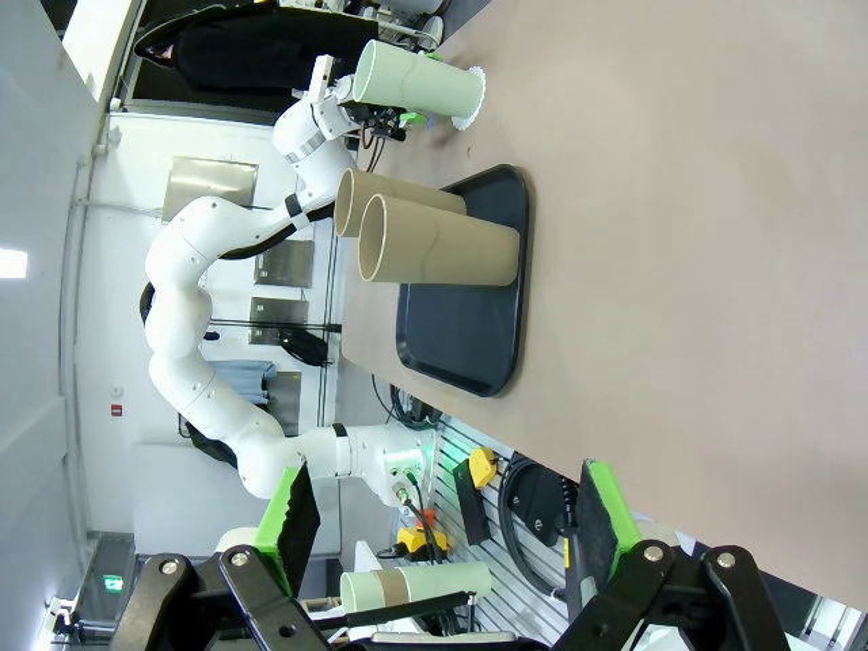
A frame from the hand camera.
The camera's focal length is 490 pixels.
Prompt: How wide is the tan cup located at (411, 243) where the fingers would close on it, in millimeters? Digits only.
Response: 71

